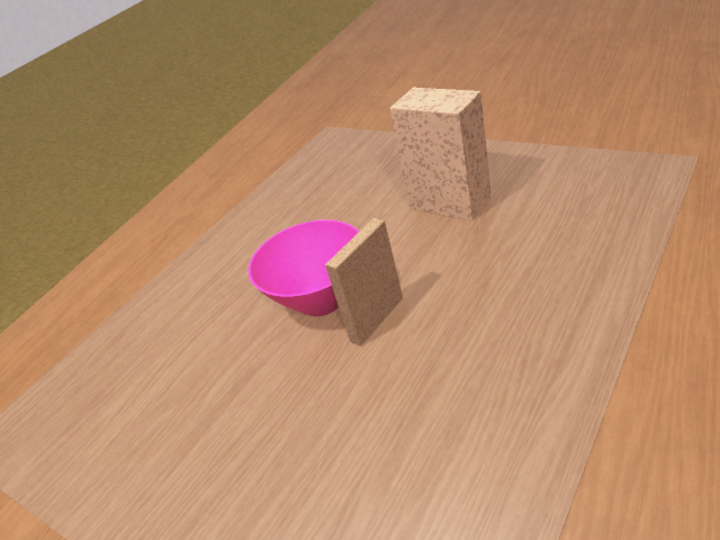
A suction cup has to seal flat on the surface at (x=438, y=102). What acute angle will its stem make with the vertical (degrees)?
0
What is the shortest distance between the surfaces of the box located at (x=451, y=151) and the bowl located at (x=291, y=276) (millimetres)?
95
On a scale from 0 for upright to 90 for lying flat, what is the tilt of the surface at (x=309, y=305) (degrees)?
30
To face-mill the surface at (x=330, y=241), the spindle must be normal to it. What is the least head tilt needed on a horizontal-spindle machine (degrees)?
28
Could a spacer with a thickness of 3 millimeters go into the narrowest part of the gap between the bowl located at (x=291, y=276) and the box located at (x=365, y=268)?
yes
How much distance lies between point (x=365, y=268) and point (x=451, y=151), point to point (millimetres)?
148
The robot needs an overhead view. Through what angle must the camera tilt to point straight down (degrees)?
52
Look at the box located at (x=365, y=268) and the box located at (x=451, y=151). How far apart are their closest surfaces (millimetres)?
114
